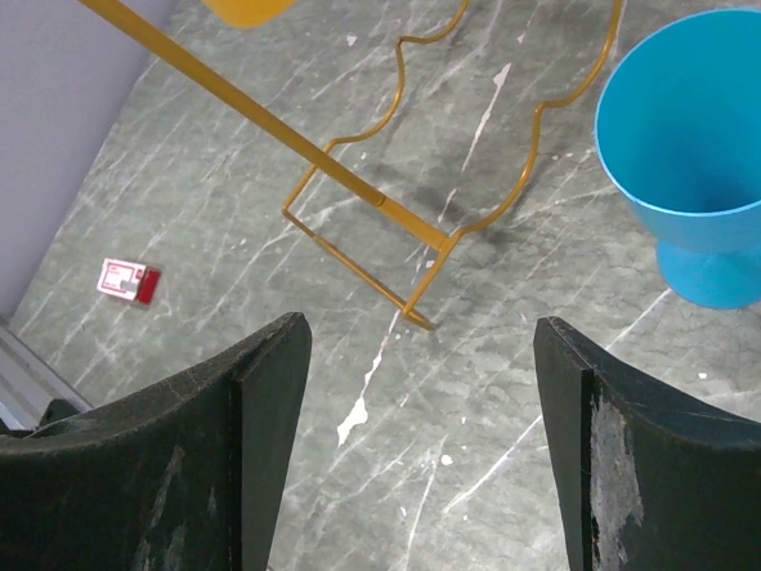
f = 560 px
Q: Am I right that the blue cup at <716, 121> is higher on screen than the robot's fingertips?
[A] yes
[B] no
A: A
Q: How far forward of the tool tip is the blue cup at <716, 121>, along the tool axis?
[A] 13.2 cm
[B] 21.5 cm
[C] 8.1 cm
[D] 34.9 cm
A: A
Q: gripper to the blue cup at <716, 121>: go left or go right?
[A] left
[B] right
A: B
